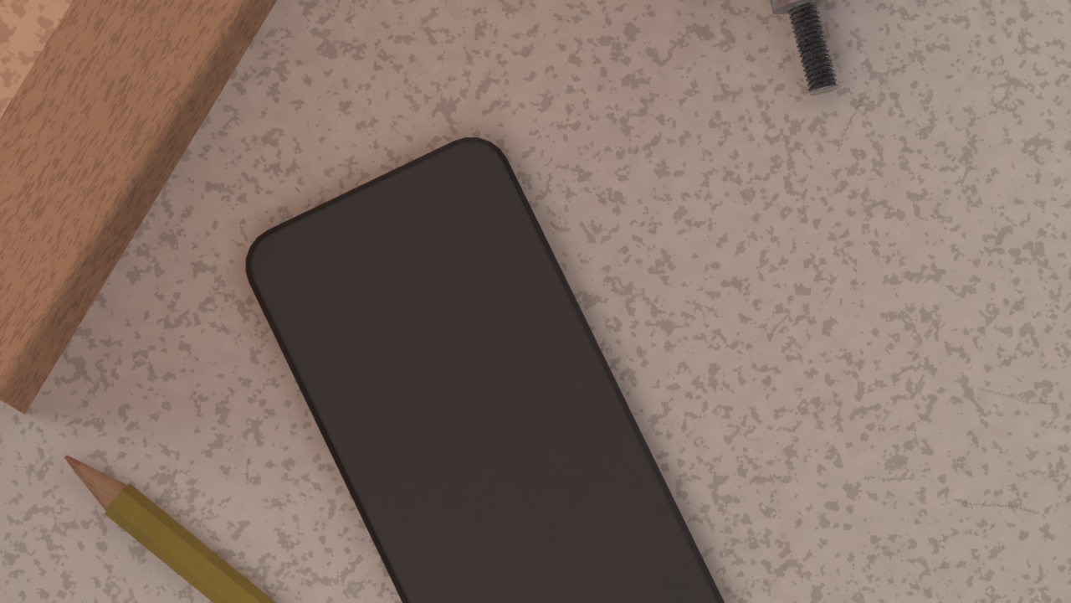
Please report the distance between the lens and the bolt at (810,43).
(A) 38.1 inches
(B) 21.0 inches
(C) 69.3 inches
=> A
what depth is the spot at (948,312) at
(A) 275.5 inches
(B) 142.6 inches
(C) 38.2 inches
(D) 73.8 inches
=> C
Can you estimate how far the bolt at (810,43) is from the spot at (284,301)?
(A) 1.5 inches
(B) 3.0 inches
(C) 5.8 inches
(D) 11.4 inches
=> C
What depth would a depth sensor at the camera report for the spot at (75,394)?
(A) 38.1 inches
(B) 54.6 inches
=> A
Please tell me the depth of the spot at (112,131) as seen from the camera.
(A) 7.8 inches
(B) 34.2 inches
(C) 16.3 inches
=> B
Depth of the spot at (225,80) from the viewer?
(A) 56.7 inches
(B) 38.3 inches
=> B
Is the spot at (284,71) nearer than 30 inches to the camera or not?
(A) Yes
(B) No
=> B
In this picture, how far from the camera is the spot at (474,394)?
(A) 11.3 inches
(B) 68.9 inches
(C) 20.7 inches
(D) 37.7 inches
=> D
